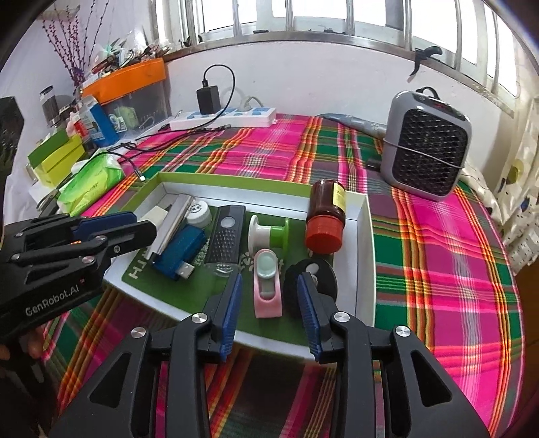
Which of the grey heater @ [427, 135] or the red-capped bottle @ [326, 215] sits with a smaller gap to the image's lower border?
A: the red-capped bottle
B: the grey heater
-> A
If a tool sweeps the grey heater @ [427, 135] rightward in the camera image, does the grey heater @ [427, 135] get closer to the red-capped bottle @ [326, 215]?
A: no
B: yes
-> A
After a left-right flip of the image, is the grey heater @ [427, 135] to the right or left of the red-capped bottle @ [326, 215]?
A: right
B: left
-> B
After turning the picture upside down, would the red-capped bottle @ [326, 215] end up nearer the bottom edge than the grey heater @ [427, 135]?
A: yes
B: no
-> B
